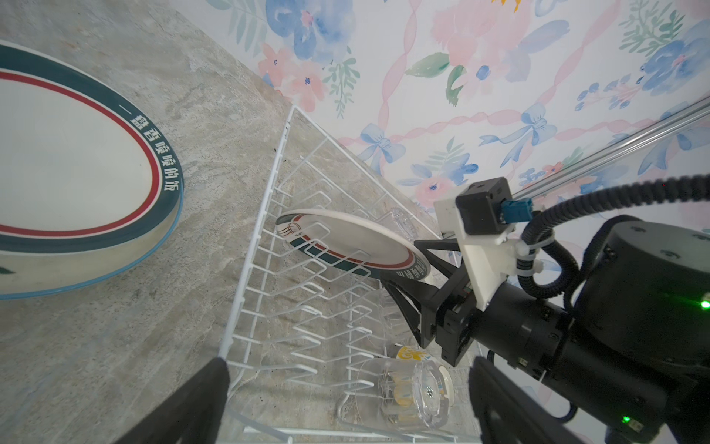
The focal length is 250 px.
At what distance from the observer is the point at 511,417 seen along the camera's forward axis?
7.0cm

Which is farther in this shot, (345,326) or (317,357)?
(345,326)

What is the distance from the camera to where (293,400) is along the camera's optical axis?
0.938ft

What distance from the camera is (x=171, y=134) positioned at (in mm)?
311

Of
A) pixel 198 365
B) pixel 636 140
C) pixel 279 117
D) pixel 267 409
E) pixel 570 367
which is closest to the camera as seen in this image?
pixel 570 367

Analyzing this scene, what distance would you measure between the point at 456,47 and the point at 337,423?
641 mm

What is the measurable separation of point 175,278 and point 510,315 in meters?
0.309

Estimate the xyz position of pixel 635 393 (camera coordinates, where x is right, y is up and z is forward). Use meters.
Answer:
(0.170, -0.092, 0.147)

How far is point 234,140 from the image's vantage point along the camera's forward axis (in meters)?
0.381

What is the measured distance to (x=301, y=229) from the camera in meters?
0.297

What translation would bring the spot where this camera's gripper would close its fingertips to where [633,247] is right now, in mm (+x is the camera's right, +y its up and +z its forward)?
(153, 41, 38)

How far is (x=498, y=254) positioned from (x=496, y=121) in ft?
1.934

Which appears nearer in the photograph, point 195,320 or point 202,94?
point 195,320

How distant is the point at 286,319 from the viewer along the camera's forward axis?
12.73 inches

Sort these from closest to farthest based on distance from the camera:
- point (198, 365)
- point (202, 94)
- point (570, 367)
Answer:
point (570, 367) → point (198, 365) → point (202, 94)

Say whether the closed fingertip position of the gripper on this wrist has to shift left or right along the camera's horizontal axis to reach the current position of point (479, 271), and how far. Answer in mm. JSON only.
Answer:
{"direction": "right", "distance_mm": 102}

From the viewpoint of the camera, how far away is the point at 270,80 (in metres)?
0.510

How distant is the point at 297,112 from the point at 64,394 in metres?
0.522

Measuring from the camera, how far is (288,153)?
0.464m

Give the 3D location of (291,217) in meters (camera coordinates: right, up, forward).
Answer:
(-0.064, 0.011, 0.273)

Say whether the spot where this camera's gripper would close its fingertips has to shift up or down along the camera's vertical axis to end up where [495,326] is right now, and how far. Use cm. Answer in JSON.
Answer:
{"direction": "down", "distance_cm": 2.4}

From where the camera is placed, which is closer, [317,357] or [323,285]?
[317,357]

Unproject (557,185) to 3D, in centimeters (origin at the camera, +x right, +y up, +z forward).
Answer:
(66.5, 12.7, 79.1)

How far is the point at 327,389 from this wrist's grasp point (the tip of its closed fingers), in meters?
0.273

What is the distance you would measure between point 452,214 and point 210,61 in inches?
18.15

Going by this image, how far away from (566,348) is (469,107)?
577 millimetres

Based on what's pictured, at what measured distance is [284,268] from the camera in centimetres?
35.2
